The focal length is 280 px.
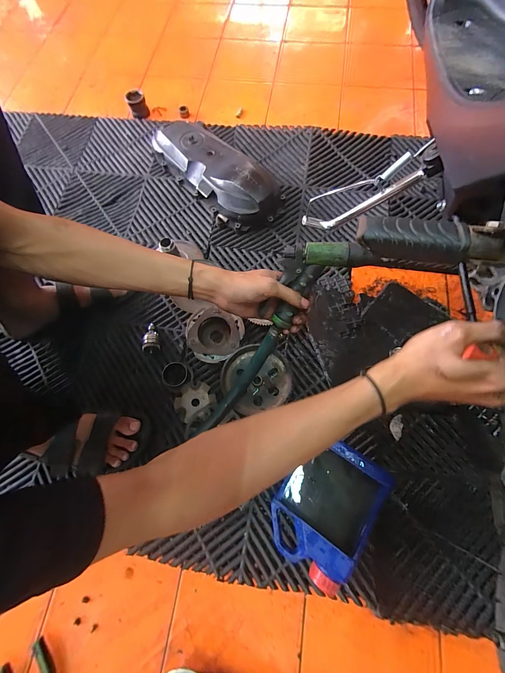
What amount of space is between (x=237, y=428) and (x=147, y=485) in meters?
0.093

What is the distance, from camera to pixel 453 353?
0.845 ft

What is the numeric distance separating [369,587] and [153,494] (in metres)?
0.399

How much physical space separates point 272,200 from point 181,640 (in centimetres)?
79.7

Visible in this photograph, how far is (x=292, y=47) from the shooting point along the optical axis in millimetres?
914

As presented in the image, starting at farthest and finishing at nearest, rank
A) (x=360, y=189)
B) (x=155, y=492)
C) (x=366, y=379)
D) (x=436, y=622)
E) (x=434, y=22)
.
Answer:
(x=360, y=189), (x=434, y=22), (x=436, y=622), (x=366, y=379), (x=155, y=492)

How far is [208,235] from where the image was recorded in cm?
66.0

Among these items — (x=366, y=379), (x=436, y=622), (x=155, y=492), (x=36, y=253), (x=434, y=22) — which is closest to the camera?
(x=155, y=492)

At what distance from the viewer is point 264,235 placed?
654 millimetres

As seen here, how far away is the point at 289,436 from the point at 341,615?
1.257 feet

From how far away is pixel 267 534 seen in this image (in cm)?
46.6

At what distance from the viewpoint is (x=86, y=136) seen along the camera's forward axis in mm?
776

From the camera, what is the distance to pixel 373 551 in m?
0.438

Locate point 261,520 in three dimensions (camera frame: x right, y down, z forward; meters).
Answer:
(0.015, 0.312, 0.475)

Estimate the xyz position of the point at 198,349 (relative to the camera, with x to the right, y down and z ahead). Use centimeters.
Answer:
(-10.4, 2.5, 53.8)

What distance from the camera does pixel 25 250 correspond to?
0.329 metres

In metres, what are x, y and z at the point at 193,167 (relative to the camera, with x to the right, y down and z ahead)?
(-0.137, -0.391, 0.650)

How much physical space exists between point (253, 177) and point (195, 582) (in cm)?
76.2

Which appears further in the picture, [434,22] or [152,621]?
[434,22]

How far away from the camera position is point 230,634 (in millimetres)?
420

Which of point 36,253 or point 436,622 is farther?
point 436,622

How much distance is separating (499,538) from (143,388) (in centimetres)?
65.3

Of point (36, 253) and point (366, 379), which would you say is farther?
point (36, 253)
